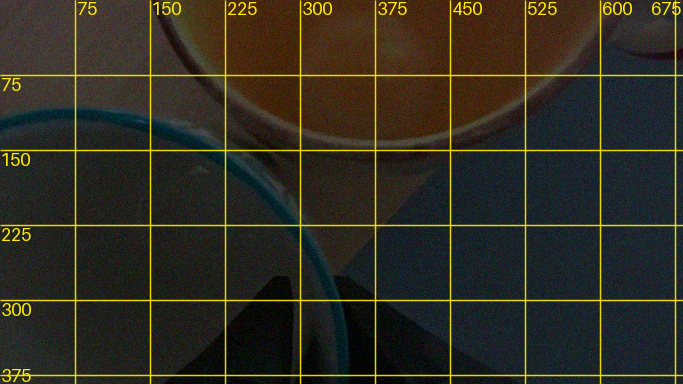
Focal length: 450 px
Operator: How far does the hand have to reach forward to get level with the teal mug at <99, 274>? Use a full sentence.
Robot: The along-axis distance from the fingertips to the teal mug at <99, 274> works out to 28 mm.
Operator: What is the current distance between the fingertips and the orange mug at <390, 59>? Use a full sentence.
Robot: The distance separating the orange mug at <390, 59> from the fingertips is 116 mm.
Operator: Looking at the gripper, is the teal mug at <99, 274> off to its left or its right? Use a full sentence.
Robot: Compared with the jaws, the teal mug at <99, 274> is off to the left.
